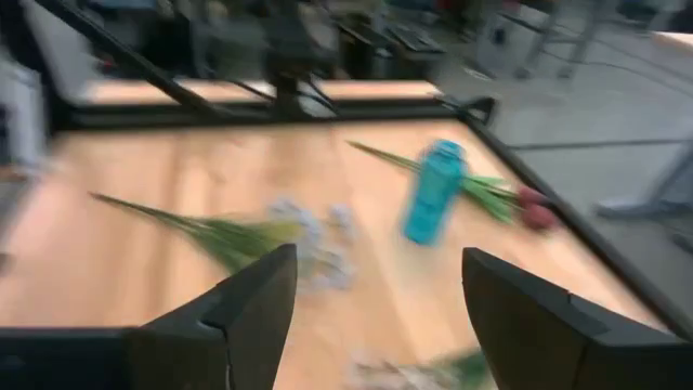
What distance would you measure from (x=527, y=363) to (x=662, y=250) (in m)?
2.32

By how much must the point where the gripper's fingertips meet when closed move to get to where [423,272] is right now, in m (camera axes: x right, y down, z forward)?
(0.081, 0.073, 0.313)

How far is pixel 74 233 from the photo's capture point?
1.344 feet

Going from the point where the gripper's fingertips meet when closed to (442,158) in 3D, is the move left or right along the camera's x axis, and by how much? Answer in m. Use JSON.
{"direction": "right", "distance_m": 0.095}

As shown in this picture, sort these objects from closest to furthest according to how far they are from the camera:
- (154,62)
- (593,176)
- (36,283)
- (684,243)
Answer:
1. (36,283)
2. (684,243)
3. (593,176)
4. (154,62)

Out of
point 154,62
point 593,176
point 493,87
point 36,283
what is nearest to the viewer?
point 36,283

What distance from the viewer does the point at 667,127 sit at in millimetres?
2927

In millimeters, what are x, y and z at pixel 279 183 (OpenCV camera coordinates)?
(-102, -19, 520)

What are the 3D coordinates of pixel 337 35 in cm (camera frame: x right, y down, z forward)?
(-7.6, -110.5, 238.0)

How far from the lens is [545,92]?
3247 millimetres

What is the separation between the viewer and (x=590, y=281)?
1.444 feet

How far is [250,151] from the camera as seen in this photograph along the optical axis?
0.57m

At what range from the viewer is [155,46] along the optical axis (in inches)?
97.44

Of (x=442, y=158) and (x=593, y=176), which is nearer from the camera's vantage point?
(x=442, y=158)

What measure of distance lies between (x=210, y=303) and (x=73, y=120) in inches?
25.77

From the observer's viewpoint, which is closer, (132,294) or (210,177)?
(132,294)

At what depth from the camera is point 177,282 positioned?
37.5 centimetres

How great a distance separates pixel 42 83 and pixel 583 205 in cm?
234.1

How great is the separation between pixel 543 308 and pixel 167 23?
2937mm

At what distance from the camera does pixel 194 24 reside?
2.41m

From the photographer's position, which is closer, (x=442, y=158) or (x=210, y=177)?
(x=442, y=158)

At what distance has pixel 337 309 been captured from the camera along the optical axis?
1.222 ft

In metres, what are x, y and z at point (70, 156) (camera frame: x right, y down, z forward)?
(-0.414, -0.060, 0.515)

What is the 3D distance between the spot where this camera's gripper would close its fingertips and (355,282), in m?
0.30

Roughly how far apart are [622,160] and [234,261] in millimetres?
2911

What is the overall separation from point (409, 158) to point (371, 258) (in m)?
0.24

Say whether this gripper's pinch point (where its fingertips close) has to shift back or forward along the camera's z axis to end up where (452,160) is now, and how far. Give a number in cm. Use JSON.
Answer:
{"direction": "forward", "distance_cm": 28.3}
